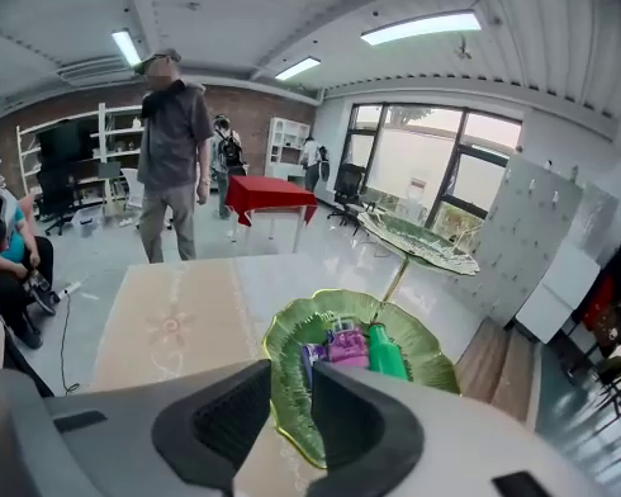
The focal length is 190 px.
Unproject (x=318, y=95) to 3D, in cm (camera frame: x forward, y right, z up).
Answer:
(434.0, 27.2, 394.2)

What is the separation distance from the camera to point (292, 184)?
201.2 centimetres

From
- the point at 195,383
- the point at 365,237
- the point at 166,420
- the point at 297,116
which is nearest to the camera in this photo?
the point at 166,420

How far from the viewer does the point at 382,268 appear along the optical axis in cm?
253.7

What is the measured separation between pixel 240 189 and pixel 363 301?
162.9 cm

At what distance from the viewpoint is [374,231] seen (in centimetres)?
24.5

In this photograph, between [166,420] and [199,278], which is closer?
[166,420]

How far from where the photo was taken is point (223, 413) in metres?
0.055

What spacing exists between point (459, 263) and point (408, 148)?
13.103ft

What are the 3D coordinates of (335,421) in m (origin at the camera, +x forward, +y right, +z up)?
(0.071, 0.014, -0.082)

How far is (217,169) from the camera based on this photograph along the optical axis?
8.483ft

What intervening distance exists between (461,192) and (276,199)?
296.1 centimetres

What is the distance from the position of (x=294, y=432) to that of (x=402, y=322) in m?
0.178

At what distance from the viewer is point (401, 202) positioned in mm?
2926

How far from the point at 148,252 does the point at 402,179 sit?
399.2 cm

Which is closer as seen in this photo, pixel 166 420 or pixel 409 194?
pixel 166 420

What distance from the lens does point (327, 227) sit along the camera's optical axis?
3546mm

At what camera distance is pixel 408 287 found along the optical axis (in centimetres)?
220.2

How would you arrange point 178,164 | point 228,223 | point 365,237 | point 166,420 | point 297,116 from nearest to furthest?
point 166,420 → point 178,164 → point 228,223 → point 365,237 → point 297,116

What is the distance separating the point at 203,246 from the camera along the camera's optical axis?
207.3cm

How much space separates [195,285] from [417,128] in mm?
4200

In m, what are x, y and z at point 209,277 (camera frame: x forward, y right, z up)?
(0.483, -0.278, -0.075)

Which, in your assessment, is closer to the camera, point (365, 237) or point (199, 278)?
point (199, 278)
